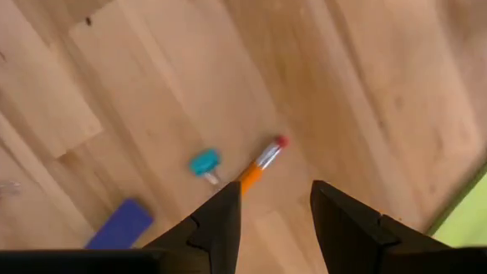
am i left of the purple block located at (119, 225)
No
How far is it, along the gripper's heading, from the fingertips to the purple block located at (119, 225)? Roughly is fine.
Approximately 3 centimeters
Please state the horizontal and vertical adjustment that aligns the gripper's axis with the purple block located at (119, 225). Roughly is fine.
Left: 9 centimeters / down: 4 centimeters
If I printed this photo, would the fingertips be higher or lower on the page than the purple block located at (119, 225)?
Higher
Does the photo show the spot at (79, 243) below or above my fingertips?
Below
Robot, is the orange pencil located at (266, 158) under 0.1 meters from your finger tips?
Yes
